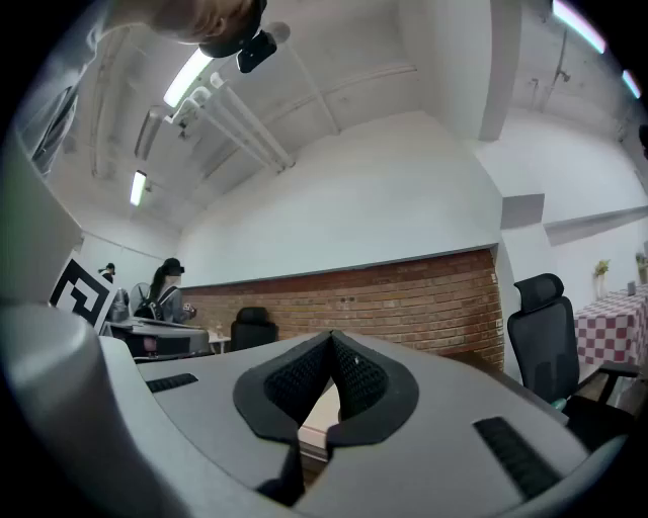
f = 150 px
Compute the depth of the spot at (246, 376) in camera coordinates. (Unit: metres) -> roughly 0.047 metres
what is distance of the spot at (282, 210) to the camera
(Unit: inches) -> roughly 58.8 inches
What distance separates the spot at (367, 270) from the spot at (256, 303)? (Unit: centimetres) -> roughly 119.1 centimetres
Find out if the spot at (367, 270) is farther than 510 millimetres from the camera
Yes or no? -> yes
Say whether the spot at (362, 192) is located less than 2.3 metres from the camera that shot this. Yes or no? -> yes
